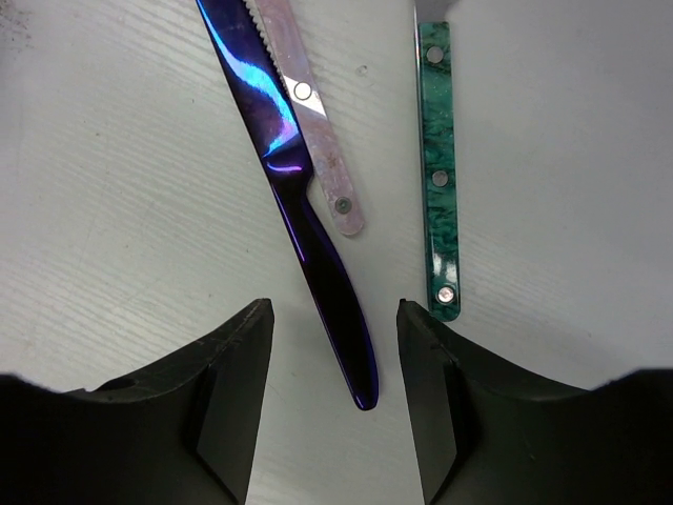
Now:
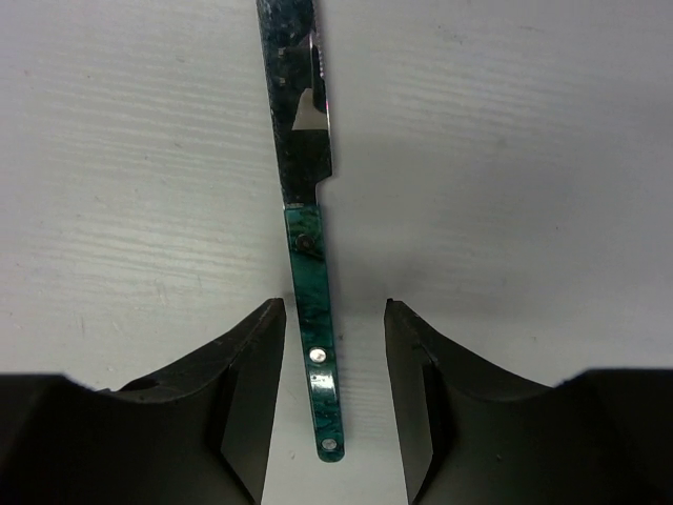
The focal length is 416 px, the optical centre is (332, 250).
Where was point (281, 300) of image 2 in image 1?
on the gripper
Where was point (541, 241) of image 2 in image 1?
out of view
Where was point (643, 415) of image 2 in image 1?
on the gripper
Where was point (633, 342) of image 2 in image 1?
out of view
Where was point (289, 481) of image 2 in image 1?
out of view
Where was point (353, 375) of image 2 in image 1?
out of view
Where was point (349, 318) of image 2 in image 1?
out of view
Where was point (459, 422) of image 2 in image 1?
on the gripper
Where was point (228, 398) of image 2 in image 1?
on the gripper
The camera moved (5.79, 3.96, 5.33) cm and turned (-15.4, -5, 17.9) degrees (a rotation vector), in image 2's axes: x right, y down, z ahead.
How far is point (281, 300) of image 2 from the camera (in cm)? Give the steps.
Match in image 1: it moves with the camera, so can't triangulate
Depth by eye ≈ 14.7 cm
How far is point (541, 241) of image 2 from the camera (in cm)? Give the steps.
Match in image 1: out of view, so can't triangulate
Depth by eye ≈ 14.4 cm
